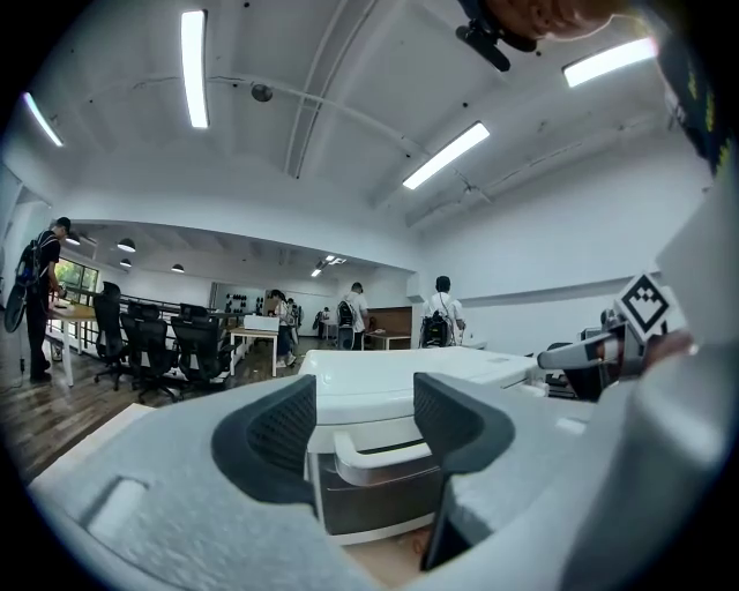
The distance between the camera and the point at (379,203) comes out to 3.00 m.
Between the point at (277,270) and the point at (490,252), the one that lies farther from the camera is the point at (277,270).
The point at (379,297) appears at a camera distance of 4.83 m.
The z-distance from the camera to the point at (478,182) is 2.19 m.
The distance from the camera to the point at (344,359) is 0.30 m.
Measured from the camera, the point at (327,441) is 0.13 m away.
